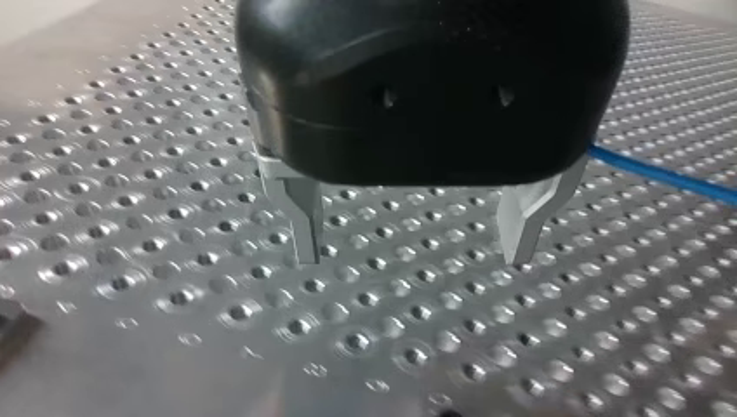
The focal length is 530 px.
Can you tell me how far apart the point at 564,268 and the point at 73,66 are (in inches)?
10.43

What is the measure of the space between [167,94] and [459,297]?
18.4 centimetres

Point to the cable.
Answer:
(668,176)

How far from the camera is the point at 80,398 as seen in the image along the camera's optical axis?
14.2 cm

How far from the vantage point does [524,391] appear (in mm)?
173

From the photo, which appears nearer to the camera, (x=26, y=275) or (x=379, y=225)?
(x=26, y=275)

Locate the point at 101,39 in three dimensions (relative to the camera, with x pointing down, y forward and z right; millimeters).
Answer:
(-109, 310, -159)

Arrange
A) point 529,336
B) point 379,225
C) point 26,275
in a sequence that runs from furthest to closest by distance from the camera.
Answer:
point 379,225, point 529,336, point 26,275

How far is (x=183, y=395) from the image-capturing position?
14.9 cm

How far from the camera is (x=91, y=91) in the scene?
0.263 metres

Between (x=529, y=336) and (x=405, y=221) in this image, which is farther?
(x=405, y=221)

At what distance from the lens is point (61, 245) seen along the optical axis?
182 mm

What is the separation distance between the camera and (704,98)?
16.94 inches

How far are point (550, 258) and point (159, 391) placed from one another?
0.163 m

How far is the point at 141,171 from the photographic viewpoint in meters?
0.222

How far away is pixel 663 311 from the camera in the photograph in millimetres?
217

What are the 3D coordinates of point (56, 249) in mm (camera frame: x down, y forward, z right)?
(8, 180, -108)

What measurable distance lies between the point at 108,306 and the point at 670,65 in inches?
19.70
